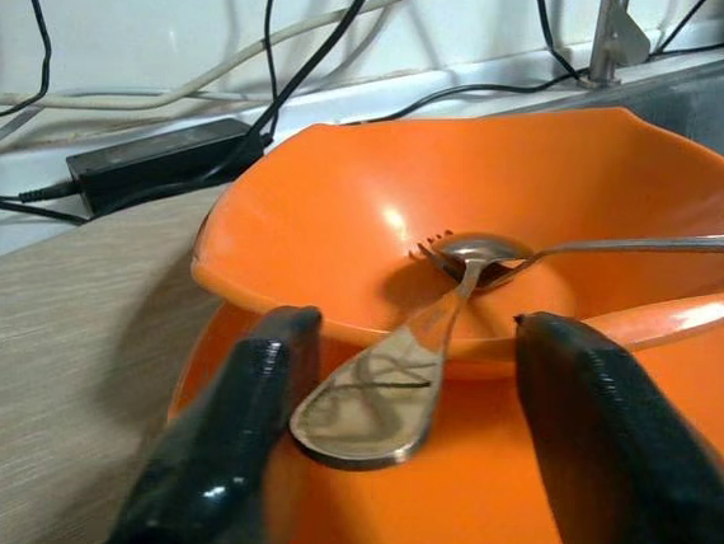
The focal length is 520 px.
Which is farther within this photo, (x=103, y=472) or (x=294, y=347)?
(x=103, y=472)

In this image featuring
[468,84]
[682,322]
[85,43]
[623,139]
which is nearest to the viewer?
[682,322]

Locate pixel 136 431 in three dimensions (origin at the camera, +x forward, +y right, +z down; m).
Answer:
(0.183, -0.080, 0.057)

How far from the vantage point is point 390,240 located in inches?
9.11

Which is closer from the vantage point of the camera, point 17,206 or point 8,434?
point 8,434

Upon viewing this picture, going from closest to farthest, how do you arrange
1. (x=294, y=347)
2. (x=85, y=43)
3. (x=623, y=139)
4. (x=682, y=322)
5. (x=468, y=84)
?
(x=294, y=347) < (x=682, y=322) < (x=623, y=139) < (x=85, y=43) < (x=468, y=84)

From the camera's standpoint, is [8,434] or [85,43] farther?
[85,43]

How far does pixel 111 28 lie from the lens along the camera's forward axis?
13.74 inches

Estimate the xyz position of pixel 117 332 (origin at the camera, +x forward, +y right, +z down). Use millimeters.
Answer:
(231, -110, 27)

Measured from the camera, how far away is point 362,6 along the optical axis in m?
0.41

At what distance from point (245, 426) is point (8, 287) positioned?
26.0 cm

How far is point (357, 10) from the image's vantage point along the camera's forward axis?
1.338ft

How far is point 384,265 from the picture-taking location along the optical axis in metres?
0.23

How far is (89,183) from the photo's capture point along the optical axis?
1.160ft

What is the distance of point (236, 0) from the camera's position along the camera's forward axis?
0.38 meters

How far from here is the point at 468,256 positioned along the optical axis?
231 millimetres

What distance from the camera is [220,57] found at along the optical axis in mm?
389

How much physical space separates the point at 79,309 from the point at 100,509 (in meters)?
0.12

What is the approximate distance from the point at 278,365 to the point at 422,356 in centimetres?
3.9

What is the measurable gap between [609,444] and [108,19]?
1.301 feet

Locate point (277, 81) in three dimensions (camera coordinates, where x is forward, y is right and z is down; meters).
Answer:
(0.414, -0.068, -0.153)

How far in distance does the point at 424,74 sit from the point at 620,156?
0.982ft

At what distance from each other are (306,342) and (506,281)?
158 mm
